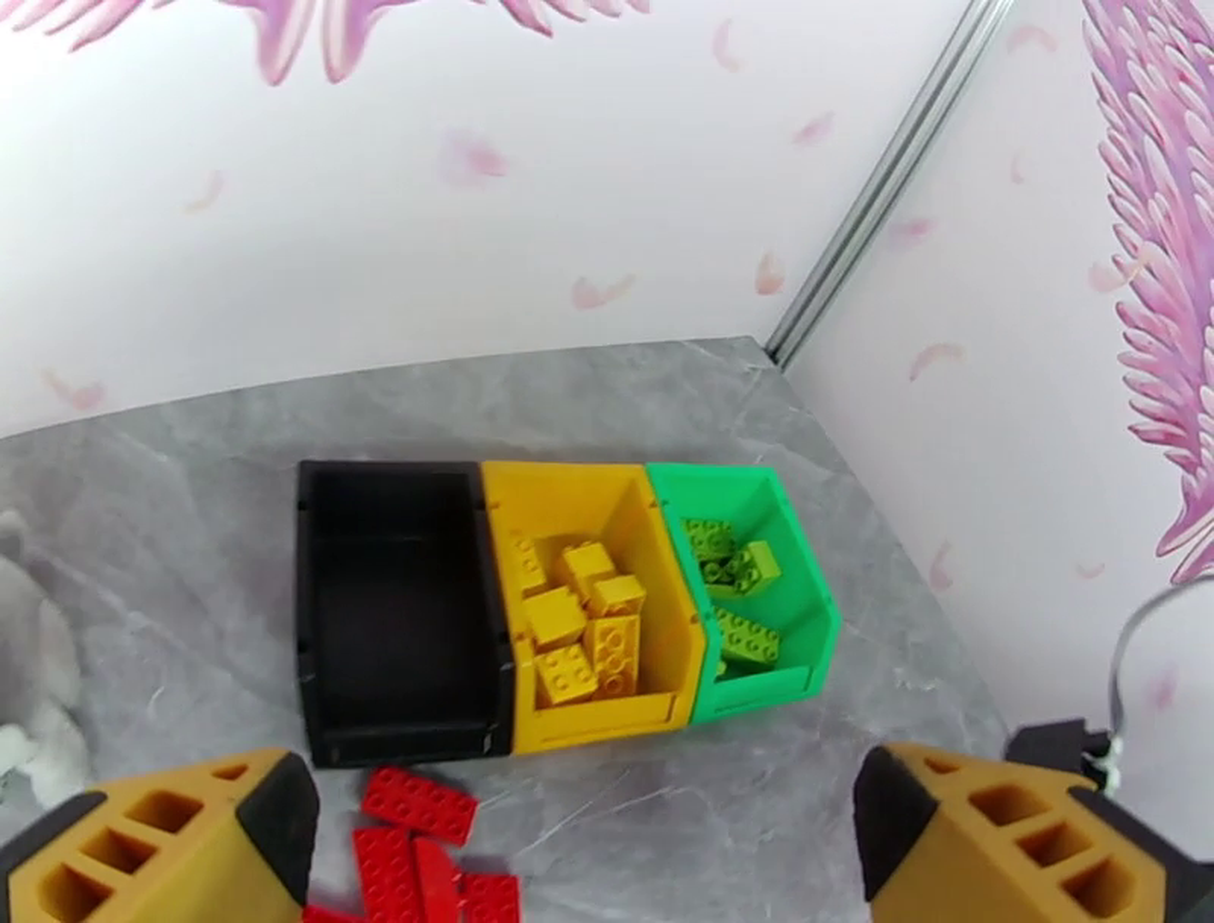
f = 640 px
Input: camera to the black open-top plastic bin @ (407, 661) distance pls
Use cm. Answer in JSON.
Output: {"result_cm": 39.2}
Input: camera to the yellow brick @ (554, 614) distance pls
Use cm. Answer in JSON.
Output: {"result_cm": 41.3}
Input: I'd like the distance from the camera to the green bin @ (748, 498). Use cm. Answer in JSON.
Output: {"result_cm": 51.5}
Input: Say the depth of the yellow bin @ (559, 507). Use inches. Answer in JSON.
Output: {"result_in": 18.1}
